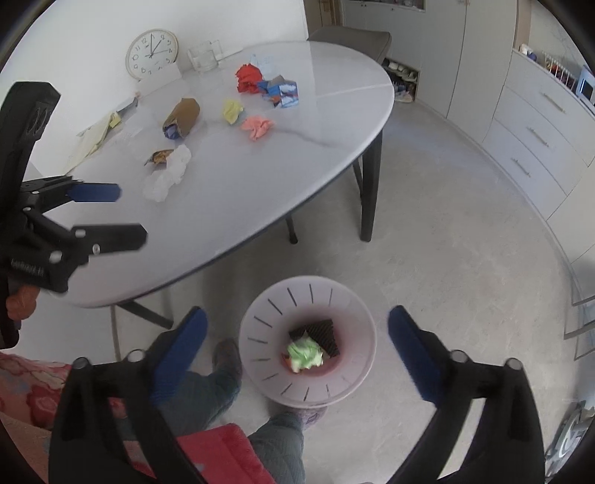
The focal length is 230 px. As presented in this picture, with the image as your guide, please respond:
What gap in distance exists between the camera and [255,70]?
0.39 metres

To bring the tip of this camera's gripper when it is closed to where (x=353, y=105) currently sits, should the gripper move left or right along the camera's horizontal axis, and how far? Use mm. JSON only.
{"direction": "right", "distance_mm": 100}

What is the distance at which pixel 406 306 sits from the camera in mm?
883

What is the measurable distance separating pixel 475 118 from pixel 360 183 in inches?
49.69

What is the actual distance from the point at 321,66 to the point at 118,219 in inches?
23.27

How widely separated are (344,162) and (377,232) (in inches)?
33.82

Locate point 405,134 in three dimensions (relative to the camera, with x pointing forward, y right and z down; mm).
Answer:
(1410, 797, -811)

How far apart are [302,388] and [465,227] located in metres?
1.16

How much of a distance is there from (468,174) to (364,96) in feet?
4.35

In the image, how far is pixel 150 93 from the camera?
2.205 feet

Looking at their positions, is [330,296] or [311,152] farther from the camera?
[330,296]

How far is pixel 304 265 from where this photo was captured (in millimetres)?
1032

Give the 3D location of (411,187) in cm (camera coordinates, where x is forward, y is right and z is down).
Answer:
(117.7, 66.2, -33.6)

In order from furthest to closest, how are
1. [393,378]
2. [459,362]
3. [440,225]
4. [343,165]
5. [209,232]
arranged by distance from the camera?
1. [440,225]
2. [393,378]
3. [343,165]
4. [209,232]
5. [459,362]

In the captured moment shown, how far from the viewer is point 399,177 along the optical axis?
1.22 metres

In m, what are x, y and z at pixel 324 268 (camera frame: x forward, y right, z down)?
(1.013, 0.124, 0.104)

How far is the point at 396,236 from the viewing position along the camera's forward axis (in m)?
1.04

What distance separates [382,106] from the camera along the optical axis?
1.116 ft

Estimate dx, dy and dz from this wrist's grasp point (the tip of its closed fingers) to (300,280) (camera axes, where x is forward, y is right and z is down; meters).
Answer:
(0.325, 0.006, 0.034)

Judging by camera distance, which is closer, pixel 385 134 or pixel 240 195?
pixel 240 195

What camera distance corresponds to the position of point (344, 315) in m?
0.51

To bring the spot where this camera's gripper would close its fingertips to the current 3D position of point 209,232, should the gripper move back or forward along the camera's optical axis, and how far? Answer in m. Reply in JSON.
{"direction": "forward", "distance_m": 0.121}

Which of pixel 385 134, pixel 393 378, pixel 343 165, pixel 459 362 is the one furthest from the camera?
pixel 385 134

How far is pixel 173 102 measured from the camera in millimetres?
513

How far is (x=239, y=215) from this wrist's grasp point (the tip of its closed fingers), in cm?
15.9

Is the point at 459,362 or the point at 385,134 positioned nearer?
the point at 459,362

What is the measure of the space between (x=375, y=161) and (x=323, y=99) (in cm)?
32.3
